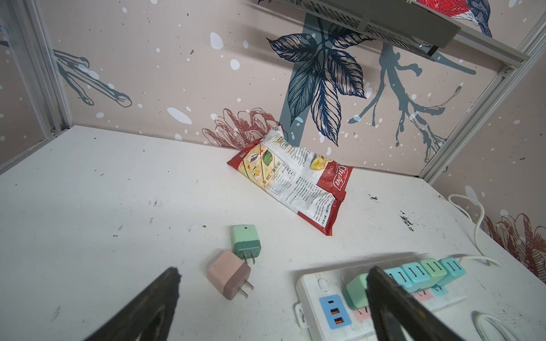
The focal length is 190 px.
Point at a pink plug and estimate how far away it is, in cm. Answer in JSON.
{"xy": [227, 273], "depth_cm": 25.6}
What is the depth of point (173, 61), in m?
0.461
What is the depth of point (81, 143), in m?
0.413
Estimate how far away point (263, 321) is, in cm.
24.7
